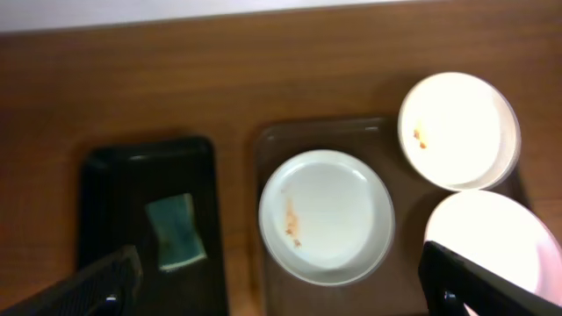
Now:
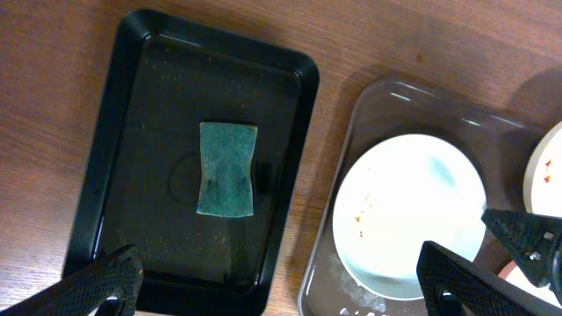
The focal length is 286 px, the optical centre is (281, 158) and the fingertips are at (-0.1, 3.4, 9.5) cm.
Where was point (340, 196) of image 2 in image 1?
[263, 219]
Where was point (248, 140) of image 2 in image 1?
[183, 204]
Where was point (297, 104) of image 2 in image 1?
[210, 169]
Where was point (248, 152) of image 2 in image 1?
[185, 212]
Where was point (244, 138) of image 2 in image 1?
[179, 203]
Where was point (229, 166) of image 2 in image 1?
[173, 227]
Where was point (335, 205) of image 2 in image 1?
[261, 227]
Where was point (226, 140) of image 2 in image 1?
[167, 209]
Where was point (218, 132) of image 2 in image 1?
[159, 206]
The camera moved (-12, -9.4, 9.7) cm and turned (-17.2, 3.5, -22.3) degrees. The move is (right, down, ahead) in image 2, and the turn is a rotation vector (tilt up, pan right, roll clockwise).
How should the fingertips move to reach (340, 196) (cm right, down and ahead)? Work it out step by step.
Match in image 1: (263, 219)
Lens distortion: small
With the camera's turn undone = (263, 219) rotated by (17.2, -3.5, 22.3) degrees = (241, 120)
Parallax in x = 241 - 340 = -99 px
Pixels from centre = 241 - 281 = -40 px
Depth = (focal length * move right - pixels from centre * move ahead) / parallax = (286 * (-12) - (-40) * 9.7) / (-99) = (-3432 - (-388)) / (-99) = -3044 / (-99) = 30.7 cm
Right of the camera = (x - centre x) * depth / focal length = (340 - 281) * 30.7 / 286 = 6.3 cm
Down from the camera = (y - centre y) * depth / focal length = (196 - 158) * 30.7 / 286 = 4.1 cm
Offset = (right, down, depth) - fingertips = (6.3, 4.1, 30.7) - (-0.1, 3.4, 9.5) = (6.4, 0.7, 21.2) cm
Between the fingers? no
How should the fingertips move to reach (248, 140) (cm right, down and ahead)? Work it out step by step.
Match in image 1: (183, 204)
Lens distortion: small
With the camera's turn undone = (183, 204) rotated by (17.2, -3.5, 22.3) degrees = (168, 74)
Parallax in x = 168 - 248 = -80 px
Pixels from centre = 168 - 281 = -113 px
Depth = (focal length * move right - pixels from centre * move ahead) / parallax = (286 * (-12) - (-113) * 9.7) / (-80) = (-3432 - (-1096.1)) / (-80) = -2335.9 / (-80) = 29.2 cm
Right of the camera = (x - centre x) * depth / focal length = (248 - 281) * 29.2 / 286 = -3.4 cm
Down from the camera = (y - centre y) * depth / focal length = (140 - 158) * 29.2 / 286 = -1.8 cm
Offset = (right, down, depth) - fingertips = (-3.4, -1.8, 29.2) - (-0.1, 3.4, 9.5) = (-3.3, -5.2, 19.7) cm
Between the fingers? no
